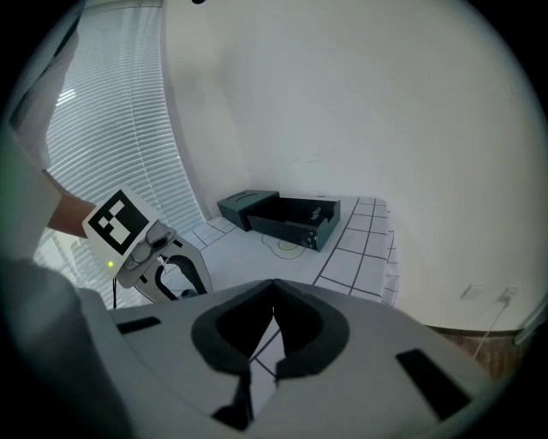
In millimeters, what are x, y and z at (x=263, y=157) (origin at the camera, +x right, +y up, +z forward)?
(-52, 276, 553)

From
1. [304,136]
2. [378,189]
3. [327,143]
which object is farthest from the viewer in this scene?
[304,136]

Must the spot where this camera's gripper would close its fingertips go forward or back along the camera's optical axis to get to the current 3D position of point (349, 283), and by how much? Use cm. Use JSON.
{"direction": "forward", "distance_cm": 4.7}

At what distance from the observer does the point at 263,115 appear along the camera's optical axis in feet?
1.459

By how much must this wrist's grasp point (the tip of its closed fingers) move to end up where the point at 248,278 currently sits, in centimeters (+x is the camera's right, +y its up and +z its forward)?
(-3.9, -5.2, 10.6)

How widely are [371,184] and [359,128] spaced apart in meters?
0.167

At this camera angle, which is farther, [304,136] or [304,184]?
[304,184]

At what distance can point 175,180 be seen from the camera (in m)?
0.447

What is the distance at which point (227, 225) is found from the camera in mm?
435

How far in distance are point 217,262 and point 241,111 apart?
642 mm

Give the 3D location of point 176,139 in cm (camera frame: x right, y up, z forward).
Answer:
(-39.8, 32.0, 40.3)

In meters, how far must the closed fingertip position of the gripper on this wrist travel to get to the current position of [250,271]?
0.135

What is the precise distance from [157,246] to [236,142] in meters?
0.630

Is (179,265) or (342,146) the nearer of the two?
(179,265)

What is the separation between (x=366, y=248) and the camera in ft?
0.646

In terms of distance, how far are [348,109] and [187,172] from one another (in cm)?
61.2

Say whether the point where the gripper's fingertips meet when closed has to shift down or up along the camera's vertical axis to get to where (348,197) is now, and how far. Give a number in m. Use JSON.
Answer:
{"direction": "up", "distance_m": 0.120}

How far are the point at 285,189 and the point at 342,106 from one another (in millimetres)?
373

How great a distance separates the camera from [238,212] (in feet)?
1.115

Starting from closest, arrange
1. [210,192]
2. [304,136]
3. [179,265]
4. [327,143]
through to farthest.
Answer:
[179,265]
[327,143]
[304,136]
[210,192]

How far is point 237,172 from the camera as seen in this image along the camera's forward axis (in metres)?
0.624

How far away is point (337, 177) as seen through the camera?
1.283 ft

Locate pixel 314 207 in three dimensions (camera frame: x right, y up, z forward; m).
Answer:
(0.104, 0.029, 0.329)

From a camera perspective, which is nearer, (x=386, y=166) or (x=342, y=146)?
(x=386, y=166)

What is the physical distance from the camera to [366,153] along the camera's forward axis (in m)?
0.300

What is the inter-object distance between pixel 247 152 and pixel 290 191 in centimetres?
29.9

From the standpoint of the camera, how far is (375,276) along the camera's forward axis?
146 millimetres
